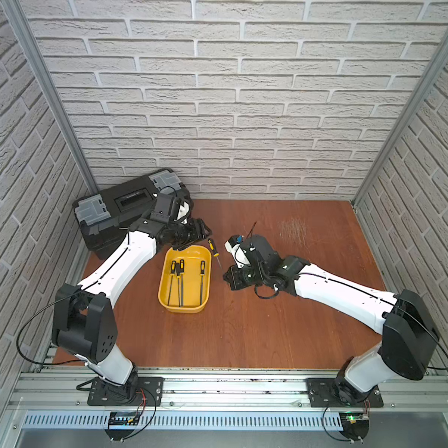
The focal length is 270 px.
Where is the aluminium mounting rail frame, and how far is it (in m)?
(196, 389), 0.772 m
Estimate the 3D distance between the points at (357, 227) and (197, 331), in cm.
78.9
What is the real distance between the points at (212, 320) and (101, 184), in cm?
76.6
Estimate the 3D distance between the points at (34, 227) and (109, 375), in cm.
51.5
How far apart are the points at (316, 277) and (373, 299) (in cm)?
10.9
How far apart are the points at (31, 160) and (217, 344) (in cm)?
79.3
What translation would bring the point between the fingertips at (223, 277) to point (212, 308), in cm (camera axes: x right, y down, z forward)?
-3.4, 11.8, 8.4
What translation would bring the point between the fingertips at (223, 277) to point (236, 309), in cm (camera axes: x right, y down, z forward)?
4.6, 12.3, 8.5
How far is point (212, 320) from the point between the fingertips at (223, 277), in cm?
16.5
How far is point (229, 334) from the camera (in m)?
0.86
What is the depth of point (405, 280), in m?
0.96
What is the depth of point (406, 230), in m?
0.95
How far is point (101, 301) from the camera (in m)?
0.45
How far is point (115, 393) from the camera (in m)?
0.69
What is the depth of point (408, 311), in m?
0.48
